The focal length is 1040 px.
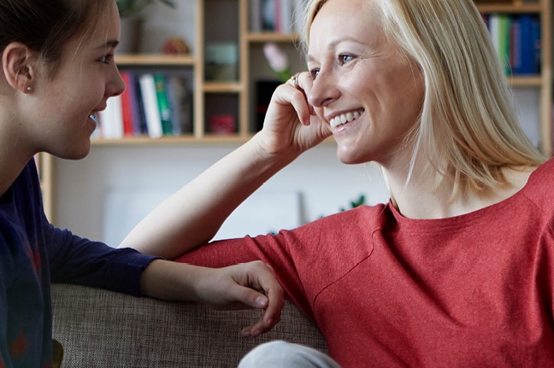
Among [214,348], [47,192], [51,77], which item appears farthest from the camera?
[47,192]

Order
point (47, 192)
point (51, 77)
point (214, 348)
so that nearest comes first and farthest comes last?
point (51, 77) → point (214, 348) → point (47, 192)

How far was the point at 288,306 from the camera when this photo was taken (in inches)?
62.4

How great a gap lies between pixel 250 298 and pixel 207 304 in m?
0.10

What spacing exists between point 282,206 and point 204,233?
2658 mm

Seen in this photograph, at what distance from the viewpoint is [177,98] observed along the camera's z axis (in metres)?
4.24

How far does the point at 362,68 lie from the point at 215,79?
2.83 meters

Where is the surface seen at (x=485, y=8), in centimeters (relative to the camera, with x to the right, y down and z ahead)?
(84, -71, 430)

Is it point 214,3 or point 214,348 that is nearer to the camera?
point 214,348

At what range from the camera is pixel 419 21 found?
5.03 ft

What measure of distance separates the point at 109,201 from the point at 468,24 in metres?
3.01

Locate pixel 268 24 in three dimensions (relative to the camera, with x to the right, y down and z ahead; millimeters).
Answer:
(-35, -660, 4358)

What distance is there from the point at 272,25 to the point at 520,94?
110cm

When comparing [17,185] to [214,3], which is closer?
[17,185]

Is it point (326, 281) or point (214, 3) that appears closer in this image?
point (326, 281)

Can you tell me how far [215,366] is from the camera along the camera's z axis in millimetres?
1536

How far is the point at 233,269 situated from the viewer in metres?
1.52

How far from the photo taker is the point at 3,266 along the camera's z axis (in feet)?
3.65

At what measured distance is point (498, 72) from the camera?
61.4 inches

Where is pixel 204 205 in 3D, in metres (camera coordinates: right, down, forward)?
(-0.12, 0.03, 1.66)

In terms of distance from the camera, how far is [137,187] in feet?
14.5

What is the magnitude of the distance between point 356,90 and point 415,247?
0.25 m

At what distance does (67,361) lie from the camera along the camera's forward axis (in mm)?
1514
